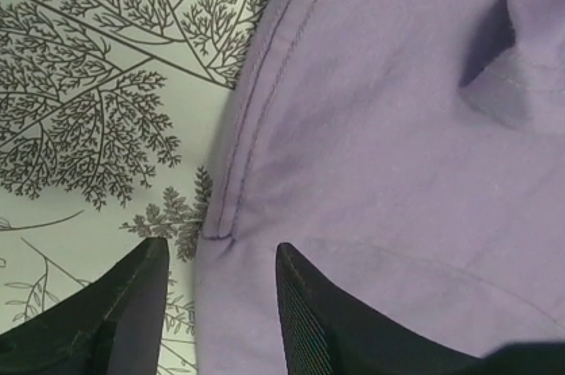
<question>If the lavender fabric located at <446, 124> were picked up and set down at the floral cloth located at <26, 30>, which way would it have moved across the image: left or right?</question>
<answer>left</answer>
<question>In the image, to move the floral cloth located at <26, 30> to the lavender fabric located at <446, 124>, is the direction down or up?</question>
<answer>down</answer>
